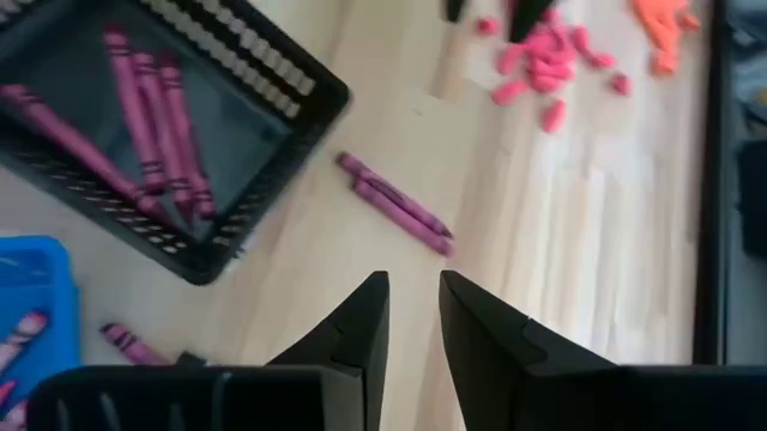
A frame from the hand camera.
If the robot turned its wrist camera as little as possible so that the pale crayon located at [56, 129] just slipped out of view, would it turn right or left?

Right.

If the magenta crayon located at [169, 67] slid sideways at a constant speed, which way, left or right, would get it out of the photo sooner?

Left.

